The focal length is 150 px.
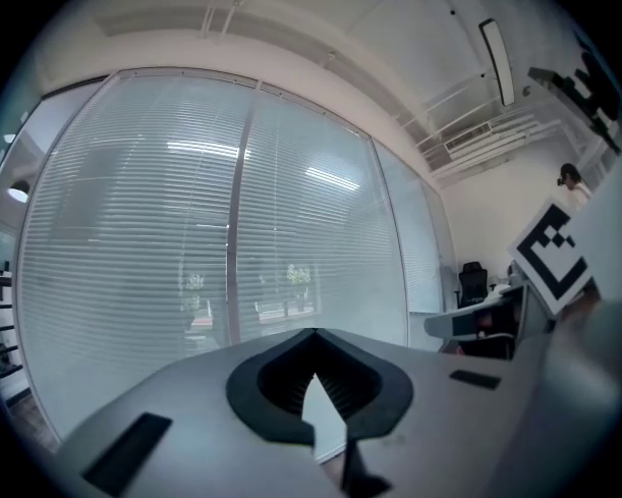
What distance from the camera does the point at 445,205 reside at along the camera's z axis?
255.2cm

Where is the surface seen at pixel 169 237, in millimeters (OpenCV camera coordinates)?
(-499, -41, 430)

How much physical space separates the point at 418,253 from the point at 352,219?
93.4cm

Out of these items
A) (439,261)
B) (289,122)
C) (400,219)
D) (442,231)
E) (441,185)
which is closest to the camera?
(289,122)

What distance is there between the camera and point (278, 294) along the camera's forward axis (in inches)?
23.29

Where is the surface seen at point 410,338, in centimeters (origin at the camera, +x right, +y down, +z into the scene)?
(81.6, 73.4, 101.8)

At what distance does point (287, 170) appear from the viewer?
2.417ft

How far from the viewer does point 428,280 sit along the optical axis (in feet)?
4.454

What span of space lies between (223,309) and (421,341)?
5.399ft

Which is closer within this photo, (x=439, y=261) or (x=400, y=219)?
(x=400, y=219)

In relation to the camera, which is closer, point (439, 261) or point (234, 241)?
point (234, 241)

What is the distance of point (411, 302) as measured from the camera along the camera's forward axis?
1.094m

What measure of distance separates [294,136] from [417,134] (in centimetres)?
320.9

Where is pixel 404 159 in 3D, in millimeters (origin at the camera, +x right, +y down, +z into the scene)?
(1279, -1235, 1743)

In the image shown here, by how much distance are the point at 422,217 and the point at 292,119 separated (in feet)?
5.626

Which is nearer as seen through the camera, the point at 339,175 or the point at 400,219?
the point at 339,175

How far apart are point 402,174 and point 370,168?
71.1cm

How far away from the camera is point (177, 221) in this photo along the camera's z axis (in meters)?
0.454

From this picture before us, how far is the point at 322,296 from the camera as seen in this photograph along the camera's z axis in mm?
689

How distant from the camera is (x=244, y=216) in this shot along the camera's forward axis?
23.08 inches

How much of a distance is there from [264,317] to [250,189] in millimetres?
530

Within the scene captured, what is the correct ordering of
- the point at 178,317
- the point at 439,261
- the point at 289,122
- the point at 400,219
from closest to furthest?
the point at 178,317
the point at 289,122
the point at 400,219
the point at 439,261

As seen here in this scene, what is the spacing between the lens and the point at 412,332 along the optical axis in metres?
1.051
